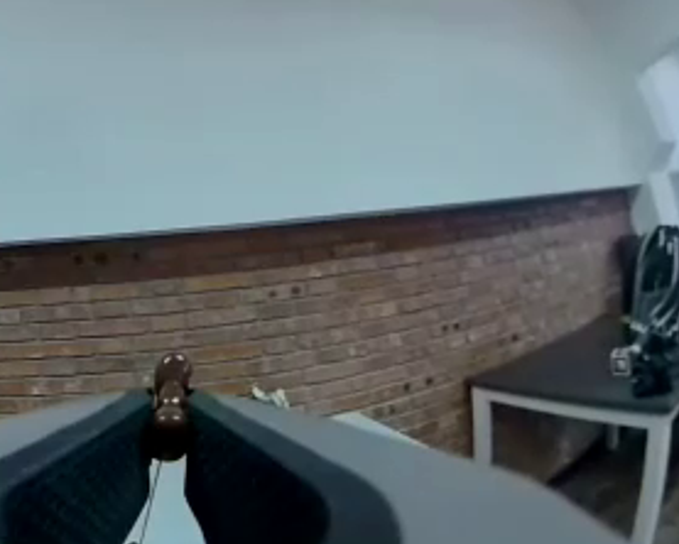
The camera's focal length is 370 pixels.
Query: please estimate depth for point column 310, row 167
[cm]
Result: 121.9
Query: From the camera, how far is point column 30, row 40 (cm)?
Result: 79.8
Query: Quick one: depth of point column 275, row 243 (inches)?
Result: 50.5
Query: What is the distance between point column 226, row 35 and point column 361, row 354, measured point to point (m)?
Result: 1.245
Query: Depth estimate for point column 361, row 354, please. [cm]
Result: 139.1
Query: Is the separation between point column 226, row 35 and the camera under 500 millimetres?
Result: no
